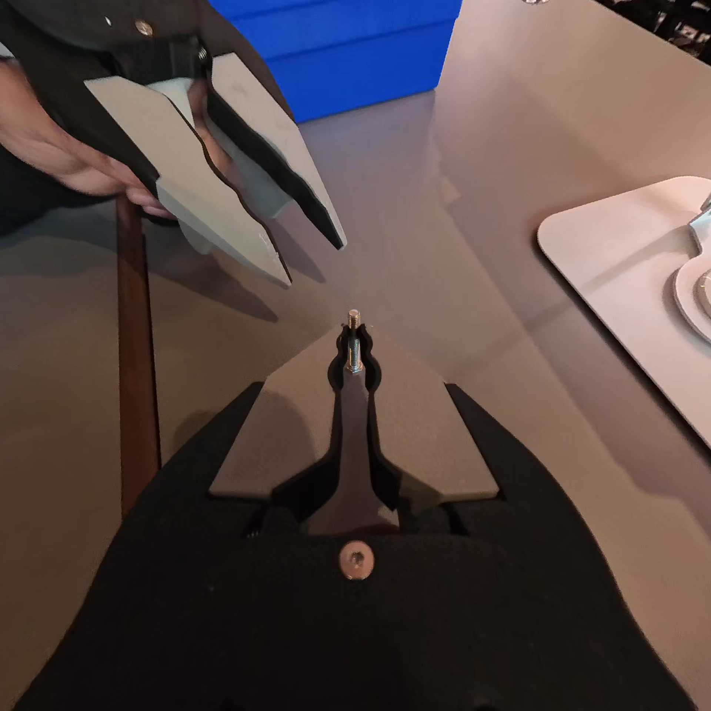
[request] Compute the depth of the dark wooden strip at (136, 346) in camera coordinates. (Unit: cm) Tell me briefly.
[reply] I'd estimate 18.8 cm.
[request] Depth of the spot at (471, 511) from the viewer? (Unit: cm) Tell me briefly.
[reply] About 6.1 cm.
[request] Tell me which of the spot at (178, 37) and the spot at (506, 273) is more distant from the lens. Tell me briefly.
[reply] The spot at (506, 273), by depth.
